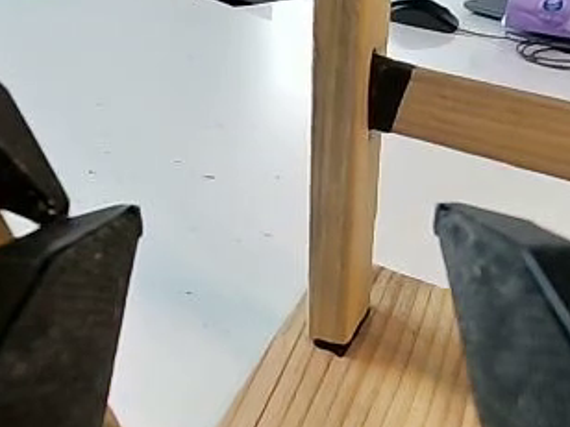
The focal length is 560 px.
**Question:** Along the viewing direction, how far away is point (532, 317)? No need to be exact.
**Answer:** 7 centimetres

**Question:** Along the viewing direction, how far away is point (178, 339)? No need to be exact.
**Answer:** 23 centimetres

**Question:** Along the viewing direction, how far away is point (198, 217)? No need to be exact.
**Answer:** 30 centimetres

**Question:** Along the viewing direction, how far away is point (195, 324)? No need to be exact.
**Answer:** 24 centimetres

